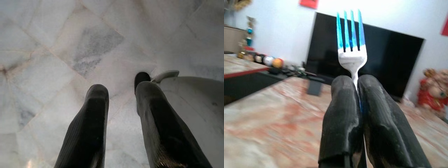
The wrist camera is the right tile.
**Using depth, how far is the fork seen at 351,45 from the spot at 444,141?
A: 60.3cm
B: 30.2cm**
A

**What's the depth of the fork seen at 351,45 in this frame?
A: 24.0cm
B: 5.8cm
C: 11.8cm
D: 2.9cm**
C

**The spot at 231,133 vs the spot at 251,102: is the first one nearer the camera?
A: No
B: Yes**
B

